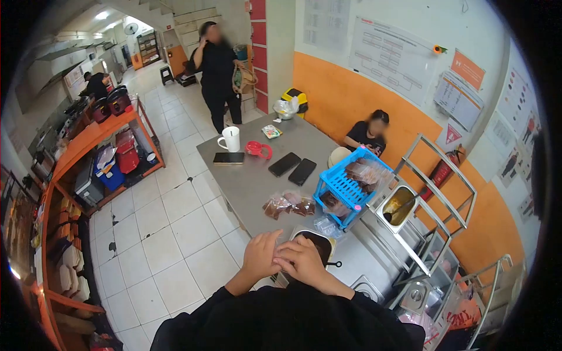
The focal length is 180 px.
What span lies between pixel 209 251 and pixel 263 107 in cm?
198.7

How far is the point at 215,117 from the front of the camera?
78.15 inches

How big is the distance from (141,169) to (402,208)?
7.646 feet

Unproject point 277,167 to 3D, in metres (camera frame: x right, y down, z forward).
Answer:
(0.035, -0.034, 0.893)

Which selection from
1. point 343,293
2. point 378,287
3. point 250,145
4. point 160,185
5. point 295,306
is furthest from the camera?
point 160,185

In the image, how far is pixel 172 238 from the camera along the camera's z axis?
1.389 m

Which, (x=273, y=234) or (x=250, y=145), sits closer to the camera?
(x=273, y=234)

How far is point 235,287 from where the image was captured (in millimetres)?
344

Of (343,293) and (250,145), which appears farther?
(250,145)

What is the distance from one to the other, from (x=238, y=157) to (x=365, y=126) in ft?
4.235

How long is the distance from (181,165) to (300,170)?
1580 millimetres

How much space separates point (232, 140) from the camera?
2.934 feet

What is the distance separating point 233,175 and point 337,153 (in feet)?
1.775

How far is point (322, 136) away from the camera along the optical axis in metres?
1.067

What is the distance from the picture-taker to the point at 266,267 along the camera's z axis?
36.5cm

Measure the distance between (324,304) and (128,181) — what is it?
86.73 inches

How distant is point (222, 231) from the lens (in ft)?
4.795

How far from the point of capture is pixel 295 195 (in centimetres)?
78.3

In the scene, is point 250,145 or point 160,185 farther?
point 160,185

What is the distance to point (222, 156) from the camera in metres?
0.970

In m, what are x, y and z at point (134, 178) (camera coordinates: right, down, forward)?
(-1.590, 0.047, 1.669)

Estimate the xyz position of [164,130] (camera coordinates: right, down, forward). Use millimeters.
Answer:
(-1673, -698, 2403)

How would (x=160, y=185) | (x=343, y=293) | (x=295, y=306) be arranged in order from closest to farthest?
(x=343, y=293), (x=295, y=306), (x=160, y=185)
